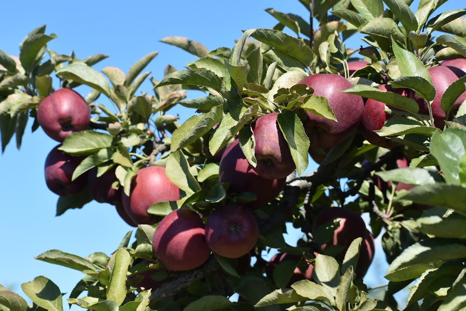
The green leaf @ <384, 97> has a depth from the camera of 0.786 m.
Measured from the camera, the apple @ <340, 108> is 0.853 m away.
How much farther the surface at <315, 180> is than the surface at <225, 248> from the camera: 0.198 m.
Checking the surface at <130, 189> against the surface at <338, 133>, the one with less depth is the surface at <338, 133>.
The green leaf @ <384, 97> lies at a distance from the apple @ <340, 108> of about 0.077 m.
